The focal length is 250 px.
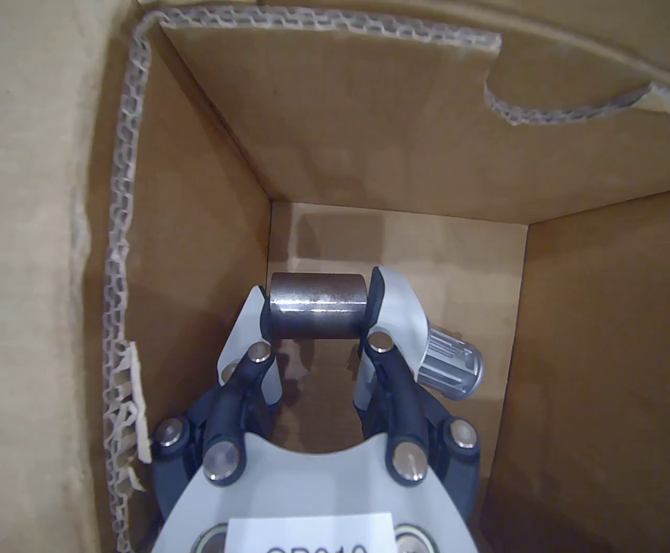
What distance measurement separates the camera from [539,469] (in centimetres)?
17.7

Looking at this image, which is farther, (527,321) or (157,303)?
(527,321)

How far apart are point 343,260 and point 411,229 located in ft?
0.208

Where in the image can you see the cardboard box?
[365,130]

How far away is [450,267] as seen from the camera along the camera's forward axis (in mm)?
213

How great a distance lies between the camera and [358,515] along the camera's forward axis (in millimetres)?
45

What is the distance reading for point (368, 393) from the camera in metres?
0.089

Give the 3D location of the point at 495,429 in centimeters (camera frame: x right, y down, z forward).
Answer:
(15.3, 14.2, 22.1)

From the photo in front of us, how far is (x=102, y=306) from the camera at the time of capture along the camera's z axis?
2.39 inches

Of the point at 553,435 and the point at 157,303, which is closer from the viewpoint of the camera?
the point at 157,303

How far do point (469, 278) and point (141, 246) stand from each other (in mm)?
227

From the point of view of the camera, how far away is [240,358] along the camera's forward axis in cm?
8.7

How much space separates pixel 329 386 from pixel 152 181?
0.637 ft

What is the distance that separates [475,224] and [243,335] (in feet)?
0.683

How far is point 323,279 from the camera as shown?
0.122 meters

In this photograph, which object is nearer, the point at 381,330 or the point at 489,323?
the point at 381,330

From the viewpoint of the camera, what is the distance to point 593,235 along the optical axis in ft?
0.505

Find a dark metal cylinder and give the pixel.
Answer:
(315, 307)

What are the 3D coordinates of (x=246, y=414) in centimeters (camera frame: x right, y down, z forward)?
(-2.4, 4.1, 7.3)
